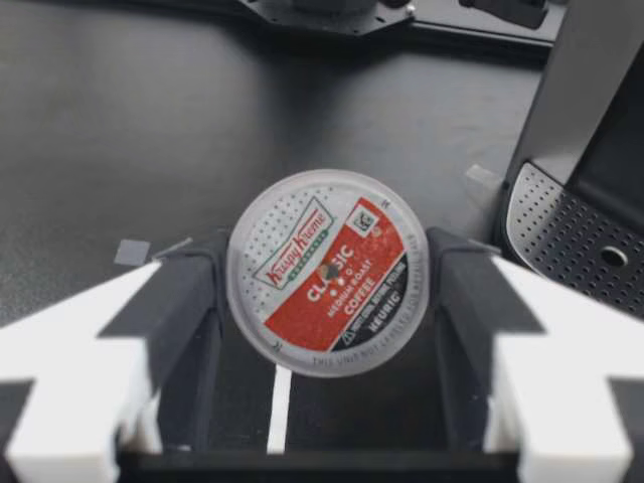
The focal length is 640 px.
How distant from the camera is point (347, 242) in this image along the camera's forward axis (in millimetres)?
120

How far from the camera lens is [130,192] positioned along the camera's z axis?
461 millimetres

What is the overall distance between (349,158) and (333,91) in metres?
0.095

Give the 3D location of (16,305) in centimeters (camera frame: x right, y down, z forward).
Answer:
(-18.2, 3.3, 38.4)

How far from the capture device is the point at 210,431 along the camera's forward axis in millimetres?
346

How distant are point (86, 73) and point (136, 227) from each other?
0.193 meters

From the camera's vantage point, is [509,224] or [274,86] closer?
[509,224]

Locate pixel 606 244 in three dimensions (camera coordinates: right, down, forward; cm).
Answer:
(19.9, -0.5, 44.4)

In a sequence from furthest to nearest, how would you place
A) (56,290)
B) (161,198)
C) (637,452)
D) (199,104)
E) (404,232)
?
1. (199,104)
2. (161,198)
3. (56,290)
4. (404,232)
5. (637,452)

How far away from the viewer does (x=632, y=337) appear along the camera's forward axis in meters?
0.072

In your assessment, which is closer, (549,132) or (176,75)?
(549,132)

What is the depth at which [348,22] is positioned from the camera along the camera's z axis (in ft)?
2.033

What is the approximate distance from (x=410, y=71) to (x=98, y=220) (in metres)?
0.340

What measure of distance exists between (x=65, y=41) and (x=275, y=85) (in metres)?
0.195

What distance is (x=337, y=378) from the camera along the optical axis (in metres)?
0.378

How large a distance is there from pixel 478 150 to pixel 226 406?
323mm

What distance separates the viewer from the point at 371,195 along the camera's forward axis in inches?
4.70

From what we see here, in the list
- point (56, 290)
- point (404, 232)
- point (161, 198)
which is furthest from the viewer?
point (161, 198)

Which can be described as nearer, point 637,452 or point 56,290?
point 637,452

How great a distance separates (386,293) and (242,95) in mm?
471

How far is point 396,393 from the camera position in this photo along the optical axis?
0.377 metres

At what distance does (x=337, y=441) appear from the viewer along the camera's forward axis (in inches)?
13.83

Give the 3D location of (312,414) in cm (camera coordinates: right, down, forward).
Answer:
(-0.4, 9.2, 36.1)
